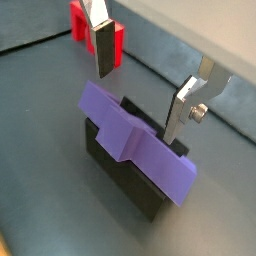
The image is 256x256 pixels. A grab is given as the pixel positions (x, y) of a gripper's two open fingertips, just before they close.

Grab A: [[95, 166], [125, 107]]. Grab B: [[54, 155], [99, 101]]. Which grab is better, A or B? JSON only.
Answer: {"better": "A", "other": "off_balance"}

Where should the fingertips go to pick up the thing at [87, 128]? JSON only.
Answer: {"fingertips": [[88, 169], [131, 106]]}

